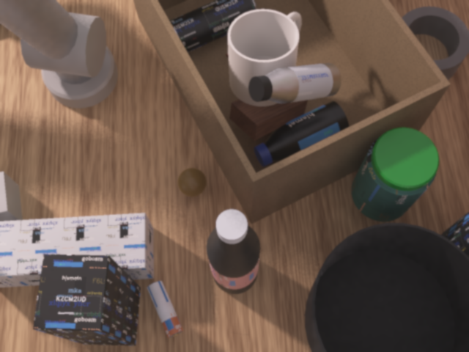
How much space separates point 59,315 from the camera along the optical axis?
56.3 cm

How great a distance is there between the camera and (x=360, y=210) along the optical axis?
0.786 metres

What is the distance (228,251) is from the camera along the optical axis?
0.595m

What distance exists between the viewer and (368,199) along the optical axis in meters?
0.738

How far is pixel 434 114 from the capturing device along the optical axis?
845 millimetres

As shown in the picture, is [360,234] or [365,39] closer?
[360,234]

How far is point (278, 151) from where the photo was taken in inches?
30.75

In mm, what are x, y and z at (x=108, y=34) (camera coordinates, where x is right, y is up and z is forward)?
(-196, 220, 902)

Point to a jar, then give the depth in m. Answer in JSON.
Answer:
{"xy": [395, 174], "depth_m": 0.668}

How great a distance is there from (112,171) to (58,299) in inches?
11.15

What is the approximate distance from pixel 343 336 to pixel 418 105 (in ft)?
0.989

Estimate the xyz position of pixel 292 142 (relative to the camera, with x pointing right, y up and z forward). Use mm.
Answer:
(77, 45, 776)

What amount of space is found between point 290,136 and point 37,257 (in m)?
0.359

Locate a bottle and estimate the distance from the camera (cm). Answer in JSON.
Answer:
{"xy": [296, 83], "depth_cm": 69.0}

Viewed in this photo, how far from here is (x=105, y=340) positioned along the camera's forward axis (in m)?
0.669

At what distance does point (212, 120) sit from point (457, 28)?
1.337ft

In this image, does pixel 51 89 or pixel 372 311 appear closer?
pixel 372 311

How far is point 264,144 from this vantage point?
78.7 cm
